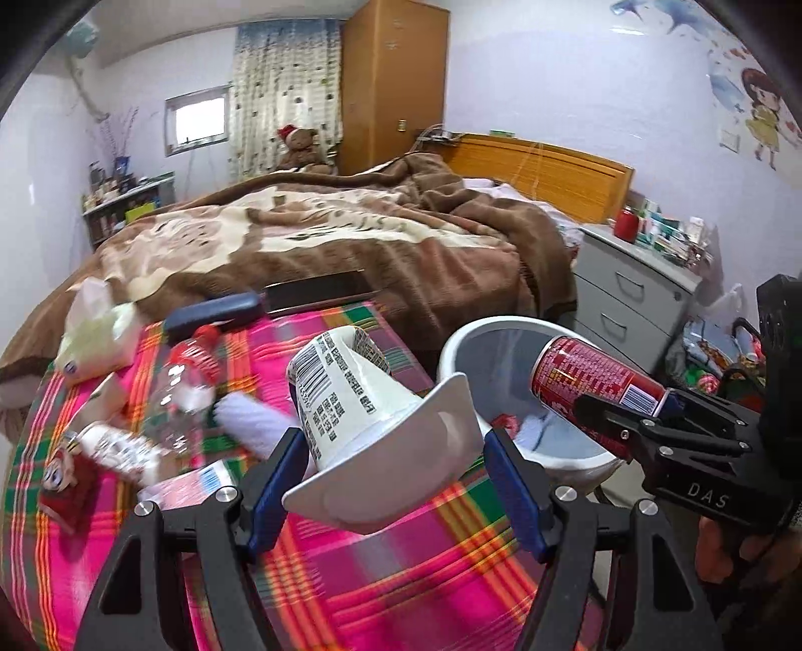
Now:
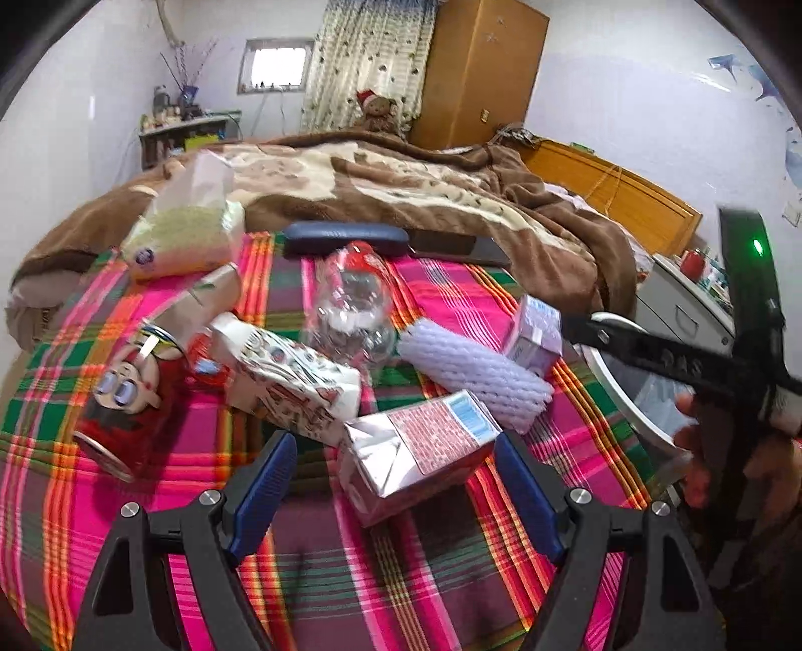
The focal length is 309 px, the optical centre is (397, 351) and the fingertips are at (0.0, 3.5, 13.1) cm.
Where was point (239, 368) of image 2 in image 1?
[95, 459]
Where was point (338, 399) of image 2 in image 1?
[143, 474]
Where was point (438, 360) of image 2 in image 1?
[238, 429]
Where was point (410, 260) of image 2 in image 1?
[265, 322]
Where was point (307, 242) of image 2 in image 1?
[180, 328]
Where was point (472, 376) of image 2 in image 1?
[260, 439]
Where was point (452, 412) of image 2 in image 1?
[201, 479]
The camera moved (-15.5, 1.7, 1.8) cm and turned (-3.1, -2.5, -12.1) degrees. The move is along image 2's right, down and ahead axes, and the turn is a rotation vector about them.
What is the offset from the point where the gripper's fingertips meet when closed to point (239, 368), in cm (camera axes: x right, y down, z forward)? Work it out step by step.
Same point in image 1: (95, 459)
Lens distortion: too large to triangulate
Estimated depth ≈ 12.3 cm
Right of the camera ≈ -7.0 cm
Down from the camera ≈ 0.8 cm
Offset = (right, down, depth) − fingertips = (-7.0, 0.8, 12.3) − (0.0, 3.5, 13.1) = (-7.0, -2.7, -0.8) cm
Between the fingers? no
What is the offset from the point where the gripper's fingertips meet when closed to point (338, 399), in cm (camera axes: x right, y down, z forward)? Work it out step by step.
Same point in image 1: (143, 474)
Lens distortion: too large to triangulate
Estimated depth ≈ 13.9 cm
Right of the camera = (x − centre x) × depth ÷ focal length = (338 − 397) × 13.9 ÷ 309 = -2.7 cm
Down from the camera = (y − centre y) × depth ÷ focal length = (399 − 351) × 13.9 ÷ 309 = 2.2 cm
Offset = (right, down, depth) − fingertips = (-2.7, 2.2, 13.9) − (0.0, 3.5, 13.1) = (-2.7, -1.3, 0.8) cm
Between the fingers? maybe
